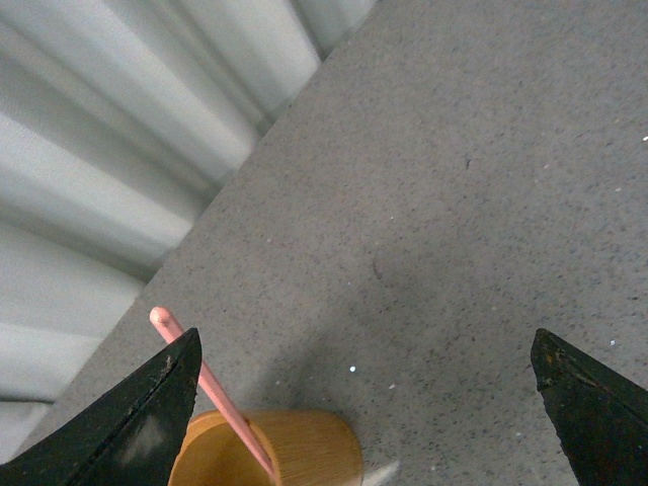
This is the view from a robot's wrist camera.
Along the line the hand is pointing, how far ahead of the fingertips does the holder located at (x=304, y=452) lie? About 6.6 centimetres.
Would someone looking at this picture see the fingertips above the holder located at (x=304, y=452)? Yep.
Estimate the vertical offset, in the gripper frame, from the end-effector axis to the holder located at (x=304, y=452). Down by 14.9 centimetres.
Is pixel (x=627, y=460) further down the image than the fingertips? Yep.
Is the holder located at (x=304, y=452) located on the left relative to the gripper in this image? Yep.
